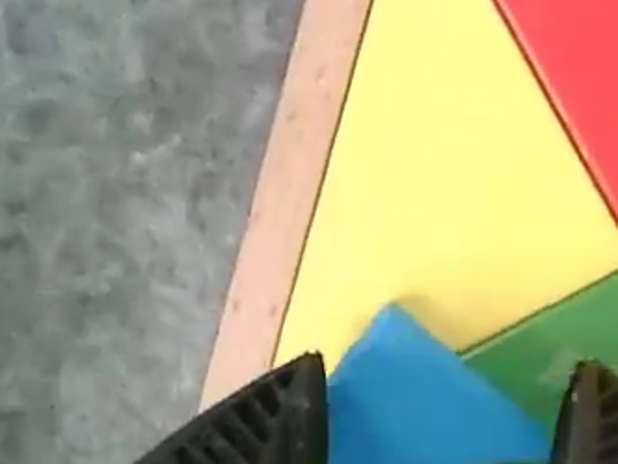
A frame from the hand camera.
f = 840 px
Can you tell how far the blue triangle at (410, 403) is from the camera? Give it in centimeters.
It's about 13.0 centimeters away.
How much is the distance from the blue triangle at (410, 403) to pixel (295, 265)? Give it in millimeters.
Looks like 28 millimeters.
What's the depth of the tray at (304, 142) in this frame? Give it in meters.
It's roughly 0.135 meters from the lens.
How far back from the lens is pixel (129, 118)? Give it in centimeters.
Roughly 14.7 centimeters.
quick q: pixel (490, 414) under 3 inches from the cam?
no
